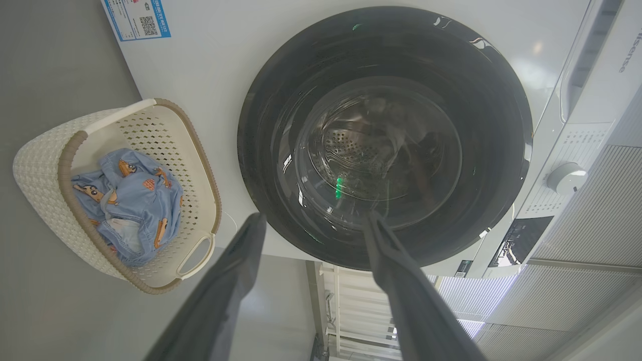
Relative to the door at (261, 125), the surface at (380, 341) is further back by 69 inches.
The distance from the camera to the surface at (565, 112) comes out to 13 inches.
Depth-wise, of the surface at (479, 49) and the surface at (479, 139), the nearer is the surface at (479, 49).
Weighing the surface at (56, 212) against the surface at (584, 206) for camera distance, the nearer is the surface at (56, 212).
